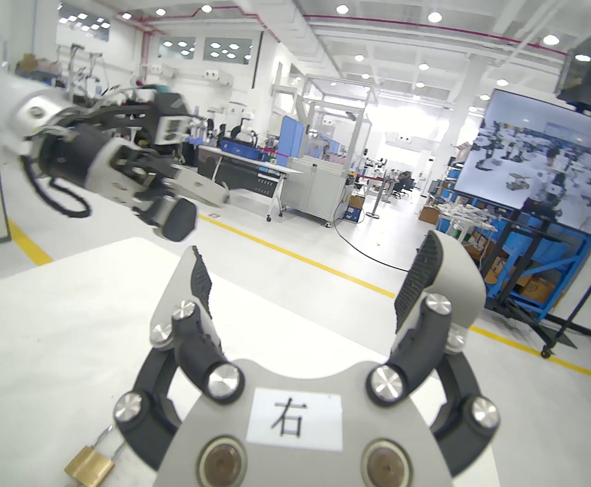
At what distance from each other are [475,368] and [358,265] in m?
1.366

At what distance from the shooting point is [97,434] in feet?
0.798

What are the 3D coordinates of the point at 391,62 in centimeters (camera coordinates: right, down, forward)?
(220.8, -424.5, 541.2)

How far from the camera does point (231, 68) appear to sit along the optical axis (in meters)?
5.846

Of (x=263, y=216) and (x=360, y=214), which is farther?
(x=360, y=214)

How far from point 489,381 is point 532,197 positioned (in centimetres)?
143.6

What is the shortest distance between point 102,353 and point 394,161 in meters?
7.235

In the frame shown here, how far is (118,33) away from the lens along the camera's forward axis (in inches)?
193.79

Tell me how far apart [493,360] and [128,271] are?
7.446 feet

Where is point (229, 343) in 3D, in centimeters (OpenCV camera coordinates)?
(-14.3, 22.0, 42.5)

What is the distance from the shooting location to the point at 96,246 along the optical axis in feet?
5.710

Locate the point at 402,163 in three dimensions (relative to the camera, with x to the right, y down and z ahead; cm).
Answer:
(291.5, -198.6, 647.0)

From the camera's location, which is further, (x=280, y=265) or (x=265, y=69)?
(x=265, y=69)

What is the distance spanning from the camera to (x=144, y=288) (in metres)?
0.494

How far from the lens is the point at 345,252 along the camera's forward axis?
2.841 m

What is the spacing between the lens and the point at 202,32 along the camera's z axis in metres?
5.570

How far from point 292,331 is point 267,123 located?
6.858 metres

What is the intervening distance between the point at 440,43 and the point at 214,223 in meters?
5.395

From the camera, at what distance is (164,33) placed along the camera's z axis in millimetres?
5663

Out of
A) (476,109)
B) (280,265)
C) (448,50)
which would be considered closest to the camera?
(280,265)

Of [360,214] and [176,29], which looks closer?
[360,214]

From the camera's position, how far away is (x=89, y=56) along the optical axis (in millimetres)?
4418

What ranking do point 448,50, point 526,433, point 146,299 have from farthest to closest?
point 448,50, point 526,433, point 146,299
